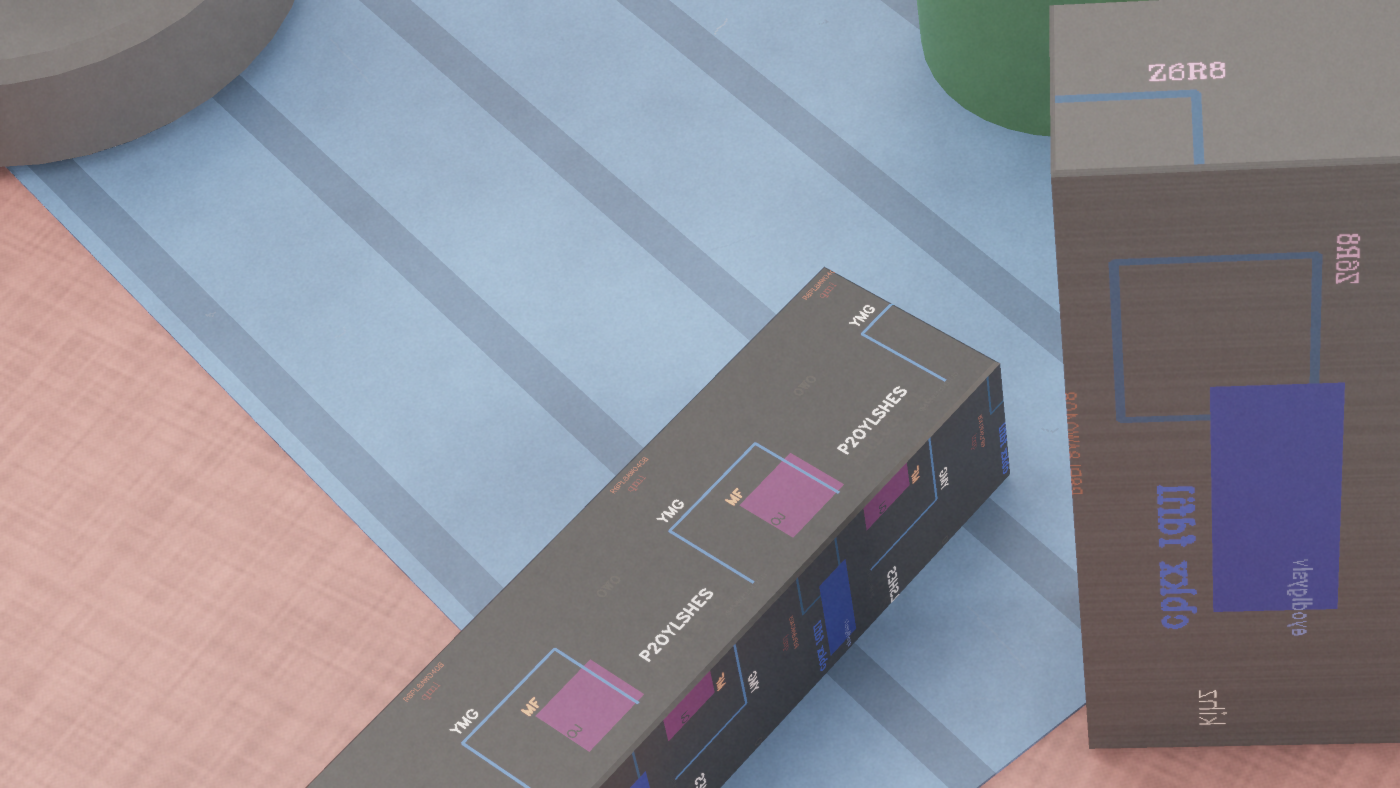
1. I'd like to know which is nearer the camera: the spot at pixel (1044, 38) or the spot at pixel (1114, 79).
The spot at pixel (1114, 79) is closer to the camera.
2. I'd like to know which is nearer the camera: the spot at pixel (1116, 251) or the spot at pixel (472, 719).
The spot at pixel (1116, 251) is closer to the camera.
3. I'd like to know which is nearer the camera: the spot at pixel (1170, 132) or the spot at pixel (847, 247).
The spot at pixel (1170, 132) is closer to the camera.
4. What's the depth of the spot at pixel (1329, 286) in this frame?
The spot at pixel (1329, 286) sits about 56.7 centimeters away.
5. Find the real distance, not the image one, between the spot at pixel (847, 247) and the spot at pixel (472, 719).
Just about 16.6 centimeters.
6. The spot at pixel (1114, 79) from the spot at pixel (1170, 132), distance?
About 1.5 centimeters apart.
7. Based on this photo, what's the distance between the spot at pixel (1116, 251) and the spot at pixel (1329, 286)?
roughly 3.6 centimeters
